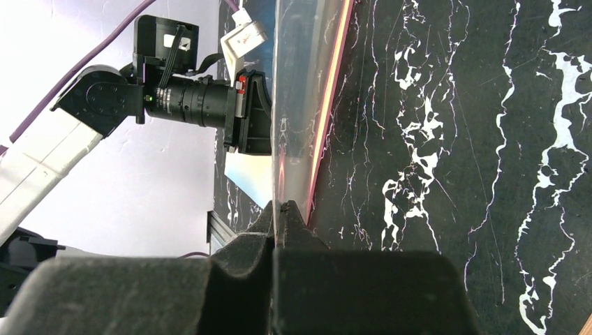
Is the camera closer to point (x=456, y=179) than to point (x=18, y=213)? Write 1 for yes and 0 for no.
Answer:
1
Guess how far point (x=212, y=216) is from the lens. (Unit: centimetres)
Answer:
roughly 83.0 cm
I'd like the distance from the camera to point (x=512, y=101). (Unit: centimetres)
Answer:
roughly 22.1 cm
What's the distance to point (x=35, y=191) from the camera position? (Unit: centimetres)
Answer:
roughly 32.8 cm
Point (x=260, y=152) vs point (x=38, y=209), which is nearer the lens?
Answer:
point (x=260, y=152)
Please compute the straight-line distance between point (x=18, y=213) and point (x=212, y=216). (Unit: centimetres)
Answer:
roughly 51.4 cm
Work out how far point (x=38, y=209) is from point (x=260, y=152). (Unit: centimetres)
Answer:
roughly 55.9 cm
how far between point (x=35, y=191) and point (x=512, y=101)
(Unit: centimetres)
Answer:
roughly 46.5 cm
